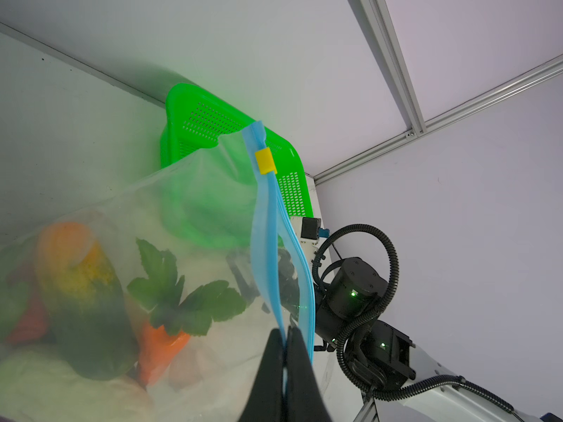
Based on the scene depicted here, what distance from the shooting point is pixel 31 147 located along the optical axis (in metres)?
0.297

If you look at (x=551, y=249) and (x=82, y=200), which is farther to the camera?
(x=551, y=249)

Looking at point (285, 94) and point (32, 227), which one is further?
point (285, 94)

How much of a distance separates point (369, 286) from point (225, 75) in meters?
0.428

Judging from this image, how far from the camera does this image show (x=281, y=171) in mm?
653

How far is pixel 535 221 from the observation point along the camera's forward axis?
584mm

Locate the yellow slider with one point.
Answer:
(265,161)

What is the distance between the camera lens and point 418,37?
1.460ft

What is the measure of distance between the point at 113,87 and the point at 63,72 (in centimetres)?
6.4

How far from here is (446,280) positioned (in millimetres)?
684

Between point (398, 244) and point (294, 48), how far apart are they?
62.4 centimetres

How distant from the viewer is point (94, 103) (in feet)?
1.212

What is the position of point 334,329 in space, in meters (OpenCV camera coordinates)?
(0.076, 0.157, 0.338)

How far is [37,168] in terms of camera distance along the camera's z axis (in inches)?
11.64

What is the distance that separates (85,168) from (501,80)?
0.943m

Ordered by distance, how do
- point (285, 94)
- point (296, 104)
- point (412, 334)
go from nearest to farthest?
point (285, 94)
point (296, 104)
point (412, 334)

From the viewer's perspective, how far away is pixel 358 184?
2.863ft

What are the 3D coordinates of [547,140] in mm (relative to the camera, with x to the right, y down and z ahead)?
(676, -168, 583)
